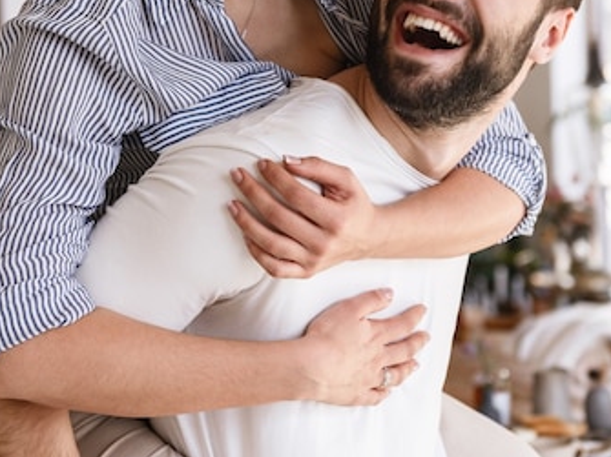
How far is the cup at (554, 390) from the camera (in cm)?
413.3
